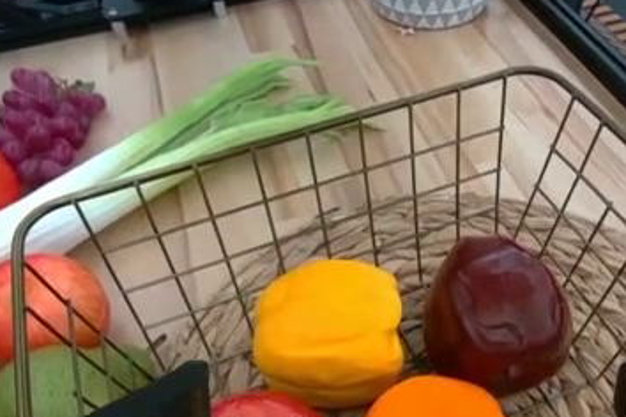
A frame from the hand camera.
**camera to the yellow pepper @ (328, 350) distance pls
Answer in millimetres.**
281 mm

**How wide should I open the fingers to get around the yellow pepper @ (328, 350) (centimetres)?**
7.2 cm

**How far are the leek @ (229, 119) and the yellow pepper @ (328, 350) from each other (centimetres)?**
25.8 cm

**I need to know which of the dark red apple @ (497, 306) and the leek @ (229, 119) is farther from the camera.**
The leek

